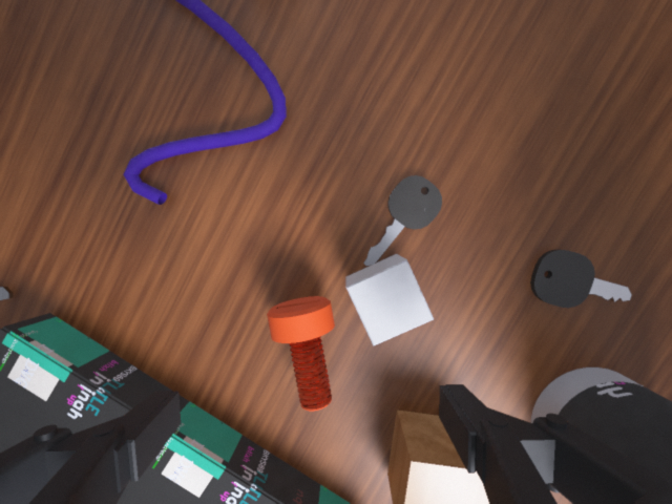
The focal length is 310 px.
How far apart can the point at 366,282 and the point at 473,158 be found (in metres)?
0.084

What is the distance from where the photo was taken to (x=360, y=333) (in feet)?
0.537

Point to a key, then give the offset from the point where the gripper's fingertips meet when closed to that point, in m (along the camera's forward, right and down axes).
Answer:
[407,211], offset (0.051, 0.044, -0.071)

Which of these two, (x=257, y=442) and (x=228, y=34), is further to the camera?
(x=257, y=442)

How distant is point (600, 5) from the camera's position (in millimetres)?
147

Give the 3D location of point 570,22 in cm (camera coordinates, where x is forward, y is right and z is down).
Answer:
(14.8, 11.1, -10.9)

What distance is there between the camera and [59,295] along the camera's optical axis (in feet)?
0.549

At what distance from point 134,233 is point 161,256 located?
1.8 centimetres

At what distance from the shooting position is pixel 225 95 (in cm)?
15.6

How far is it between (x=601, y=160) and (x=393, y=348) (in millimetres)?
138

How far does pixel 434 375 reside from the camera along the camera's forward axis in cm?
16.4

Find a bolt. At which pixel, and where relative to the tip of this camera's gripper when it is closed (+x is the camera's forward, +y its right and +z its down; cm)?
(308,352), offset (3.9, -0.4, -0.5)

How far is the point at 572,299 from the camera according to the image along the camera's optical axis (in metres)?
0.156

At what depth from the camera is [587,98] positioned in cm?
15.1

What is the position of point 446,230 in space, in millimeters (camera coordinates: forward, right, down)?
(158, 56, -11)

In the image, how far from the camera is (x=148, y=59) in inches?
6.14

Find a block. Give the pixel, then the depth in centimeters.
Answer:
(387, 298), 13.3 centimeters

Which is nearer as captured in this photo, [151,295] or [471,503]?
[471,503]

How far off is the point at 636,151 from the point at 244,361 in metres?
0.223
